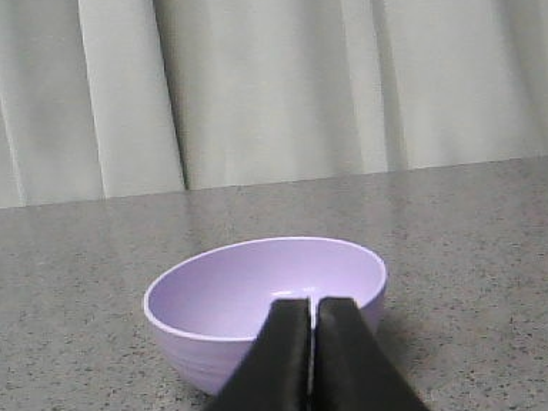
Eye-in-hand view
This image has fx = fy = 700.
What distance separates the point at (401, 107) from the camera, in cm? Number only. 80.8
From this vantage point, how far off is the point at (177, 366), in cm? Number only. 36.8
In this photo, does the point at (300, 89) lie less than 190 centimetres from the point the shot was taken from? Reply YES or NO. YES
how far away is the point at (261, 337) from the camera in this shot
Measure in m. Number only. 0.102
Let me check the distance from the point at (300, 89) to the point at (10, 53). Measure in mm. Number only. 320
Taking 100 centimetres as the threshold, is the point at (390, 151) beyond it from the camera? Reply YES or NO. NO
